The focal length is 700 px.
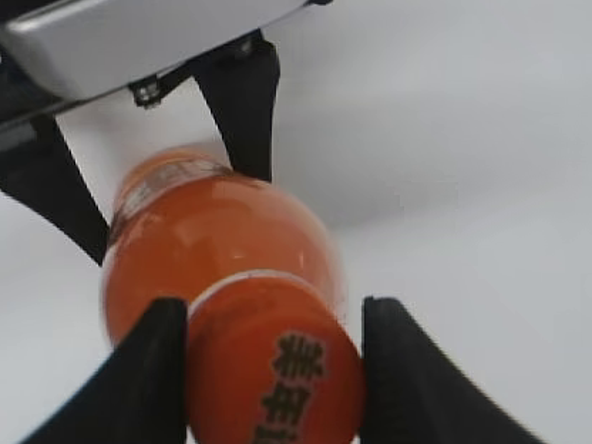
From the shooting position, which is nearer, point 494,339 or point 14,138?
point 14,138

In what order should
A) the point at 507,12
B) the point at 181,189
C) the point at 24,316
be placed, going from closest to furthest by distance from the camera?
1. the point at 181,189
2. the point at 24,316
3. the point at 507,12

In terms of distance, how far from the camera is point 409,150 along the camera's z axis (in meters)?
0.360

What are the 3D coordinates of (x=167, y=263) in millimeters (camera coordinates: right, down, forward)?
(-26, 9, 141)

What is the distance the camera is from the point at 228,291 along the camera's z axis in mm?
114

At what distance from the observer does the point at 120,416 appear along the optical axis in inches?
3.24

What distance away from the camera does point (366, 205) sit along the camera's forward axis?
359mm

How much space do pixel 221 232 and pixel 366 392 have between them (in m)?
0.049

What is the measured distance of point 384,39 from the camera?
1.148 feet

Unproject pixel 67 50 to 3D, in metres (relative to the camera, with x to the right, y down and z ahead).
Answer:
(-0.047, -0.035, 0.142)

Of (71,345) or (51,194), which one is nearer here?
(51,194)

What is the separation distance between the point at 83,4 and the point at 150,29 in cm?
1.5

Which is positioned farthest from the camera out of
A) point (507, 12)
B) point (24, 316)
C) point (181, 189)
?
point (507, 12)

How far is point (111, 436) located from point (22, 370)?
278 millimetres

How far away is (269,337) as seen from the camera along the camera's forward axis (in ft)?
0.341

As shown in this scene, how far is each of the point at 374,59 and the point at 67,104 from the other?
177mm

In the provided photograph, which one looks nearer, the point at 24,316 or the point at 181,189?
the point at 181,189

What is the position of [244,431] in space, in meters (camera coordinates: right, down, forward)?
(-0.008, 0.031, 0.104)

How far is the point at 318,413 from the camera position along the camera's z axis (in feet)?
0.350

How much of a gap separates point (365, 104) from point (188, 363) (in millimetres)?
261

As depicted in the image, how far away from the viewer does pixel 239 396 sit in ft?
0.340

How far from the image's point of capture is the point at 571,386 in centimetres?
40.0

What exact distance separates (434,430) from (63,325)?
0.927ft
